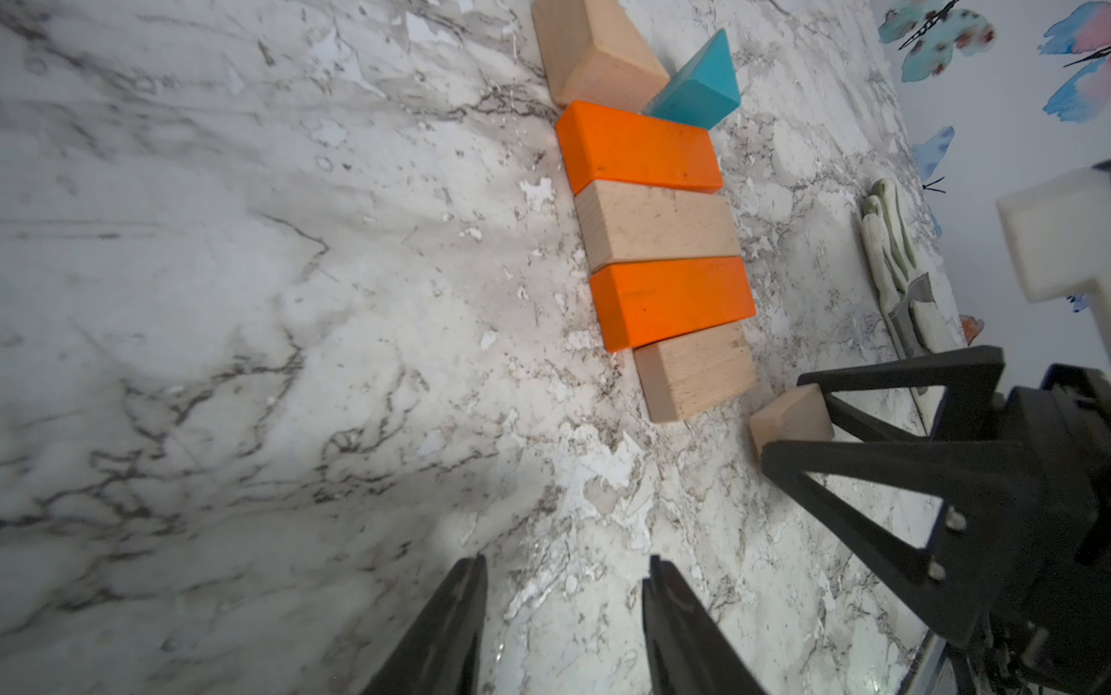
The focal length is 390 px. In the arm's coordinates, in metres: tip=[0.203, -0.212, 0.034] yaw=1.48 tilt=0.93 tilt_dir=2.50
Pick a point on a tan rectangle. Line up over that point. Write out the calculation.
Tan rectangle: at (694, 377)
Spot straight below the gripper: (512, 554)
Offset right in the image ≈ 0.069 m
Offset up in the image ≈ 0.056 m
Image right, in the arm's axes = (cos(yaw), sin(yaw)) = (cos(1.48), sin(1.48)) = (0.091, 0.996)
Image up, in the arm's axes = (-sin(yaw), cos(yaw)) = (-0.996, 0.091)
Move = offset right × image right + offset up × image up = 0.069 × (0.091, 0.996) + 0.056 × (-0.996, 0.091) = (-0.049, 0.074) m
New position = tip + move = (0.203, -0.212) + (-0.049, 0.074) = (0.154, -0.138) m
Distance to move = √((-0.049)² + 0.074²) = 0.089 m
Lined up already (within 0.02 m)? 0.089 ≥ 0.02, so no
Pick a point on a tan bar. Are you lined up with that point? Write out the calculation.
Tan bar: at (659, 226)
Spot straight below the gripper: (512, 554)
Offset right in the image ≈ 0.053 m
Offset up in the image ≈ 0.111 m
Image right, in the arm's axes = (cos(yaw), sin(yaw)) = (cos(1.48), sin(1.48)) = (0.091, 0.996)
Image up, in the arm's axes = (-sin(yaw), cos(yaw)) = (-0.996, 0.091)
Move = offset right × image right + offset up × image up = 0.053 × (0.091, 0.996) + 0.111 × (-0.996, 0.091) = (-0.106, 0.063) m
New position = tip + move = (0.203, -0.212) + (-0.106, 0.063) = (0.097, -0.149) m
Distance to move = √((-0.106)² + 0.063²) = 0.123 m
Lined up (within 0.02 m)? 0.123 ≥ 0.02, so no
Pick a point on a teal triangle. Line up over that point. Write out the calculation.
Teal triangle: at (696, 84)
Spot straight below the gripper: (512, 554)
Offset right in the image ≈ 0.066 m
Offset up in the image ≈ 0.175 m
Image right, in the arm's axes = (cos(yaw), sin(yaw)) = (cos(1.48), sin(1.48)) = (0.091, 0.996)
Image up, in the arm's axes = (-sin(yaw), cos(yaw)) = (-0.996, 0.091)
Move = offset right × image right + offset up × image up = 0.066 × (0.091, 0.996) + 0.175 × (-0.996, 0.091) = (-0.168, 0.082) m
New position = tip + move = (0.203, -0.212) + (-0.168, 0.082) = (0.035, -0.130) m
Distance to move = √((-0.168)² + 0.082²) = 0.187 m
Lined up already (within 0.02 m)? 0.187 ≥ 0.02, so no
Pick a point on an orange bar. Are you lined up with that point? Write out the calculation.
Orange bar: at (637, 147)
Spot straight below the gripper: (512, 554)
Offset right in the image ≈ 0.042 m
Offset up in the image ≈ 0.141 m
Image right, in the arm's axes = (cos(yaw), sin(yaw)) = (cos(1.48), sin(1.48)) = (0.091, 0.996)
Image up, in the arm's axes = (-sin(yaw), cos(yaw)) = (-0.996, 0.091)
Move = offset right × image right + offset up × image up = 0.042 × (0.091, 0.996) + 0.141 × (-0.996, 0.091) = (-0.137, 0.055) m
New position = tip + move = (0.203, -0.212) + (-0.137, 0.055) = (0.066, -0.157) m
Distance to move = √((-0.137)² + 0.055²) = 0.148 m
Lined up (within 0.02 m)? 0.148 ≥ 0.02, so no
